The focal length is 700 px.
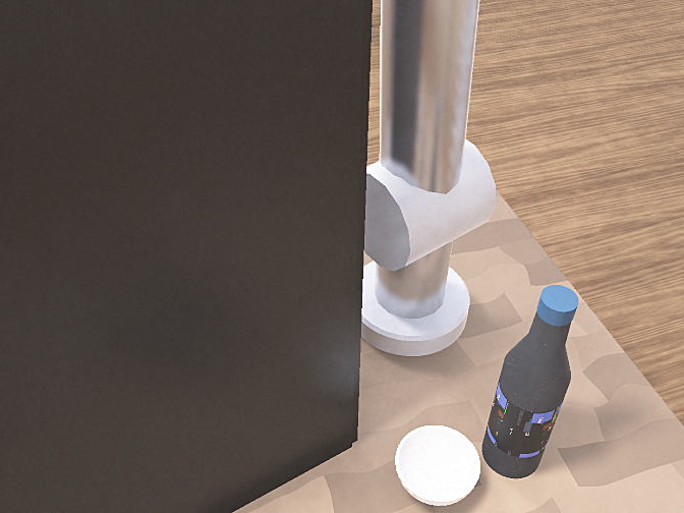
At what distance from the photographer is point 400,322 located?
79.6 centimetres

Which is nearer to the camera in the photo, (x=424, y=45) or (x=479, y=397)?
(x=424, y=45)

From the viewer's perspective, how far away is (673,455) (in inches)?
27.94

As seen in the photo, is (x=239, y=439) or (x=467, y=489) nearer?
(x=239, y=439)

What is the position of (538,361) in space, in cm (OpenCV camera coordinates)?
(16.7, 8.9, 58.4)

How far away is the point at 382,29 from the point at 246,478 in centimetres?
42.4

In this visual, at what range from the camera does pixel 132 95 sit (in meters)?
0.36

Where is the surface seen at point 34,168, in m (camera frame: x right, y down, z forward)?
(-0.154, -0.044, 0.353)

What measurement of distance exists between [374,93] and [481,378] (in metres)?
2.00

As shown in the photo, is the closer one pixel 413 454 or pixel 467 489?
pixel 467 489

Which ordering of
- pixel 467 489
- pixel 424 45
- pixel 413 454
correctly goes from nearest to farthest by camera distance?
1. pixel 424 45
2. pixel 467 489
3. pixel 413 454

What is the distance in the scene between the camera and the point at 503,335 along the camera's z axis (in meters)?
0.83

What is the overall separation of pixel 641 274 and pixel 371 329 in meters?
1.39

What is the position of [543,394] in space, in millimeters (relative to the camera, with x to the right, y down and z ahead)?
(174, 119, 596)

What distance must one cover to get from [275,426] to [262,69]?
34.2cm

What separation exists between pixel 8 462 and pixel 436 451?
0.40 metres

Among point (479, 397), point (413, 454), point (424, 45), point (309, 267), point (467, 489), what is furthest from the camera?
point (479, 397)

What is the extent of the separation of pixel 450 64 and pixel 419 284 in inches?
10.16

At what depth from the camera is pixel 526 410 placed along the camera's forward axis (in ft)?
2.01

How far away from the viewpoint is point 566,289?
22.11 inches

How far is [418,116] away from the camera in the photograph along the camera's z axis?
624 mm

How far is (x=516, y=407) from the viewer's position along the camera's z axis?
24.33 inches

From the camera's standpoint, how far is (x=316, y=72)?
409 mm
